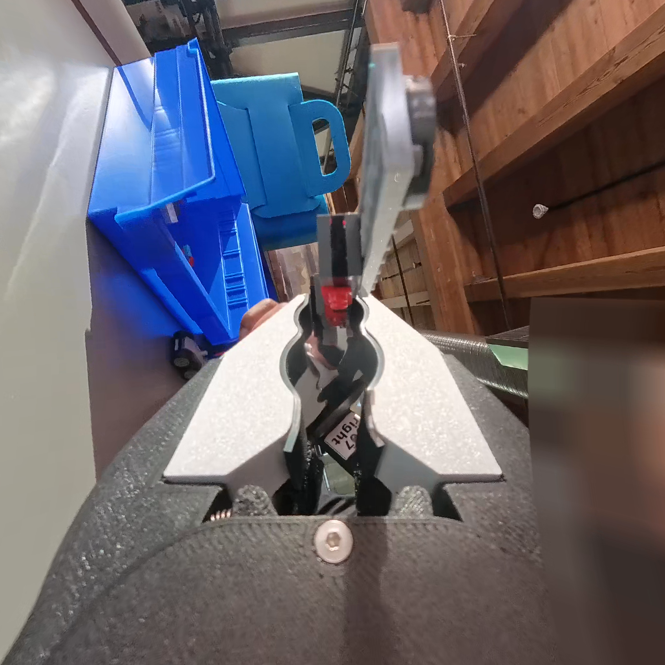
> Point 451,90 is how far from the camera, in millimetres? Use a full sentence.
Measured from the camera, point 451,90 is 3609 mm away.
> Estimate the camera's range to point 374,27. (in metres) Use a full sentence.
Point 374,27 is at a depth of 3.837 m.
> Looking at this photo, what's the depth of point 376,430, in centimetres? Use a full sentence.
Point 376,430 appears at a camera distance of 7.3 cm.
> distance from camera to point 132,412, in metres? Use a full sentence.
The z-distance from the camera to point 132,412 is 0.237 m.
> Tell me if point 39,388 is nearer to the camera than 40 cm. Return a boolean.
True
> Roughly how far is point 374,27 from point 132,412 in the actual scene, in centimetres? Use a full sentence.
Point 132,412 lies at a distance from point 374,27 of about 529.4 cm.
